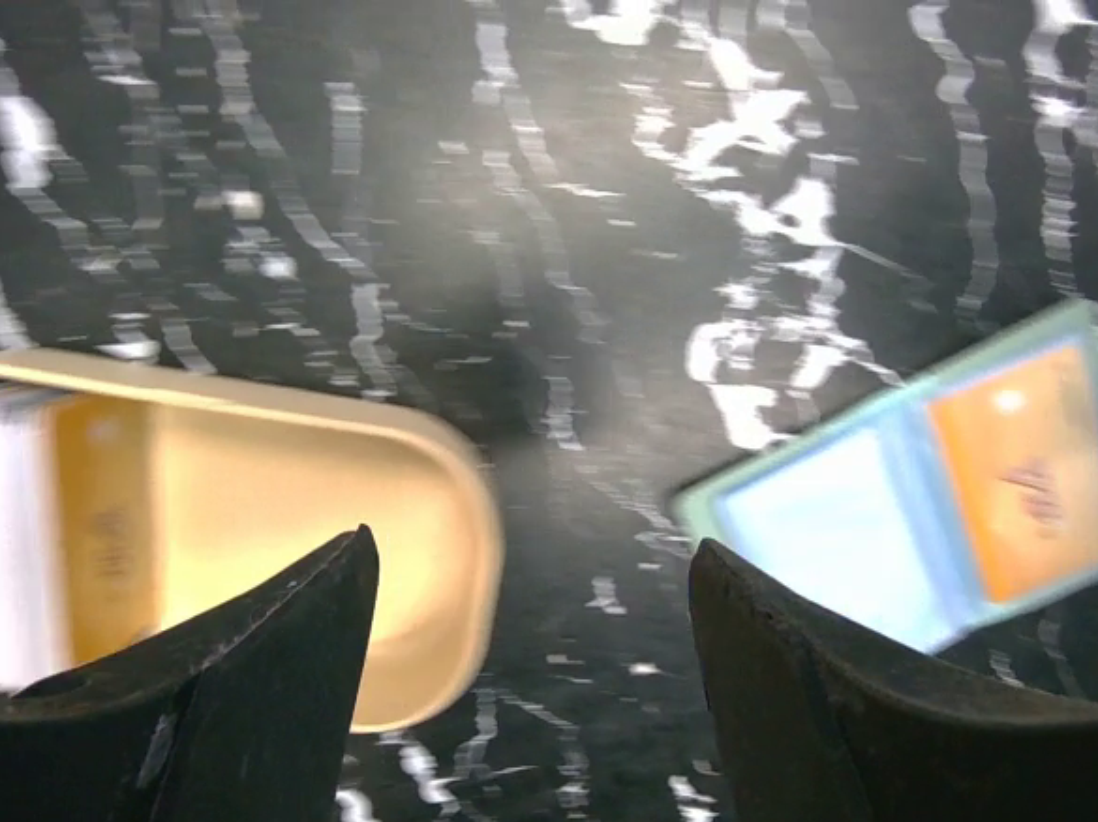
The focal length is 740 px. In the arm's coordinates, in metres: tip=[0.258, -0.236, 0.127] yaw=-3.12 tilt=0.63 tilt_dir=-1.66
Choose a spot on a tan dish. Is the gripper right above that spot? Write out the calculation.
Tan dish: pixel (265, 470)
Spot straight below the gripper: (511, 433)
Error right in the picture: about -0.084 m
Error up in the picture: about -0.011 m
Picture right, in the arm's axes = (cos(yaw), sin(yaw)) = (cos(-3.12), sin(-3.12)) = (-1.000, -0.022)
Picture up, in the arm's axes = (-sin(yaw), cos(yaw)) = (0.022, -1.000)
Move = error right * picture right + error up * picture up = -0.084 * (-1.000, -0.022) + (-0.011) * (0.022, -1.000) = (0.084, 0.013) m
Goal = tip + move = (0.258, -0.236) + (0.084, 0.013) = (0.342, -0.223) m
Length of the move = sqrt(0.084^2 + 0.013^2) = 0.085 m
Lined up (within 0.02 m)? 0.085 >= 0.02, so no
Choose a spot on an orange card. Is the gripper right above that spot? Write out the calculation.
Orange card: pixel (1021, 432)
Spot straight below the gripper: (511, 433)
Error right in the picture: about 0.180 m
Error up in the picture: about -0.001 m
Picture right, in the arm's axes = (cos(yaw), sin(yaw)) = (cos(-3.12), sin(-3.12)) = (-1.000, -0.022)
Picture up, in the arm's axes = (-sin(yaw), cos(yaw)) = (0.022, -1.000)
Move = error right * picture right + error up * picture up = 0.180 * (-1.000, -0.022) + (-0.001) * (0.022, -1.000) = (-0.180, -0.003) m
Goal = tip + move = (0.258, -0.236) + (-0.180, -0.003) = (0.078, -0.239) m
Length of the move = sqrt((-0.180)^2 + (-0.003)^2) = 0.180 m
Lined up (within 0.02 m)? 0.180 >= 0.02, so no
